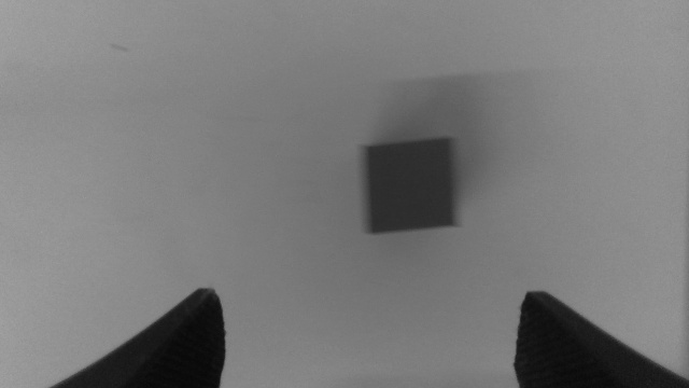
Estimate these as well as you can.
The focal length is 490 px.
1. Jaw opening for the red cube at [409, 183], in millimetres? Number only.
49
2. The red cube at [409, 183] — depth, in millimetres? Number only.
251
